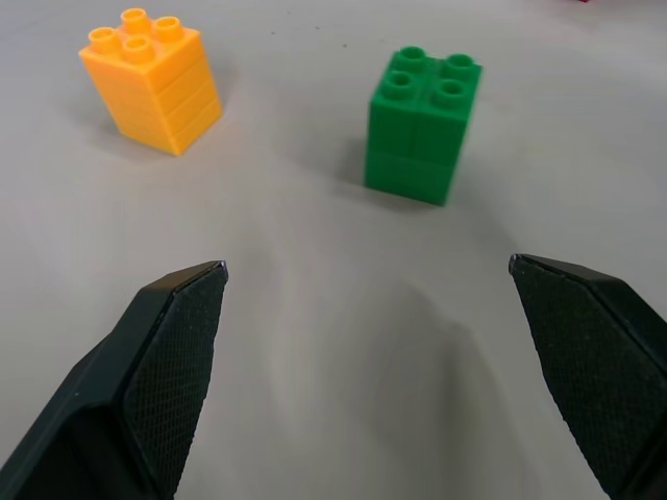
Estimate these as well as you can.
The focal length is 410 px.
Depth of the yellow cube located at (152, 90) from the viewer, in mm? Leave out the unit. 151
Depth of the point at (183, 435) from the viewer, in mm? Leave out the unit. 71
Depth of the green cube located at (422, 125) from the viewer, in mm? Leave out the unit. 132
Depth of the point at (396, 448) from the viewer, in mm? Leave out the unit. 105
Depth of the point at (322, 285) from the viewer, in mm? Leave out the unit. 133
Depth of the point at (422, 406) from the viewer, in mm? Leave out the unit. 111
